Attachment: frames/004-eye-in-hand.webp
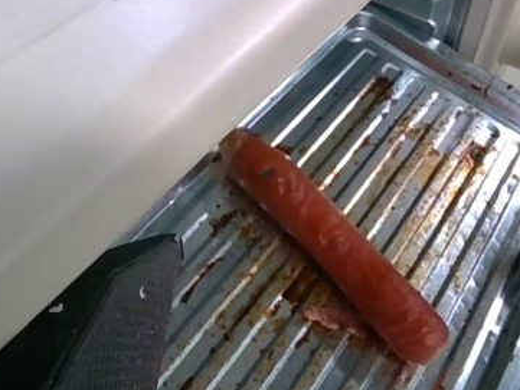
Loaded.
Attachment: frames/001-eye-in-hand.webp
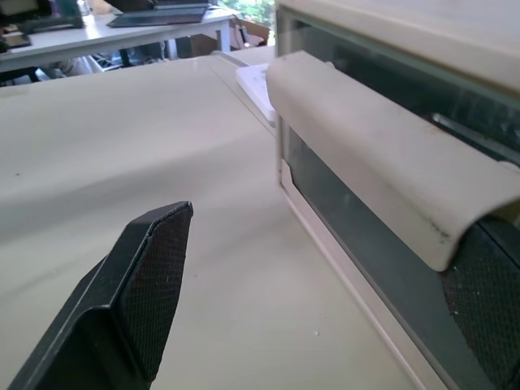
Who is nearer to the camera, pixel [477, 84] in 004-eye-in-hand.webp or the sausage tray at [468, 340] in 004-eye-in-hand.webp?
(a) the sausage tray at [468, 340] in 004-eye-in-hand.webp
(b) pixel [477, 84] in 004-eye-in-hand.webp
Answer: a
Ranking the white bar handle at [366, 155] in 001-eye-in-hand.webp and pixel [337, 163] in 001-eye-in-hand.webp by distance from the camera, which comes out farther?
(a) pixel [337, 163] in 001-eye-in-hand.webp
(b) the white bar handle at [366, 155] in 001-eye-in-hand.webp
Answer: a
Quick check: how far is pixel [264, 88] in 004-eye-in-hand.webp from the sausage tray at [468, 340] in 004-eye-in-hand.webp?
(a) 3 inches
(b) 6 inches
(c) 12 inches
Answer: b
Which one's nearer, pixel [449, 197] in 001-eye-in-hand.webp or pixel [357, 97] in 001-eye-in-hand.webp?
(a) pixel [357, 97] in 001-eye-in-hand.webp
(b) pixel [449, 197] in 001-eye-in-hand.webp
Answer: b
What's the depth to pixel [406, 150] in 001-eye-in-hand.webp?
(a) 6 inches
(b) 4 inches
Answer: b
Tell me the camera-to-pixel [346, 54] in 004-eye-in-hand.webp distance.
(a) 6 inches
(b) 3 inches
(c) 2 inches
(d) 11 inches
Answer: d
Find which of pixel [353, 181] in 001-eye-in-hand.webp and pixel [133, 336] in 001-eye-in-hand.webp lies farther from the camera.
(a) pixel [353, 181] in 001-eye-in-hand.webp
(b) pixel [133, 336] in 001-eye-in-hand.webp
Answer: a
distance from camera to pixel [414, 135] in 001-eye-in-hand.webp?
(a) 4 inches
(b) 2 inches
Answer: a
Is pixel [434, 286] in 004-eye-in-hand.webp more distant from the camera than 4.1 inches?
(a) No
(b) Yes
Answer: b
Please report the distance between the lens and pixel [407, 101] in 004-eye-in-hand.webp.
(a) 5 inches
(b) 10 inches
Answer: b
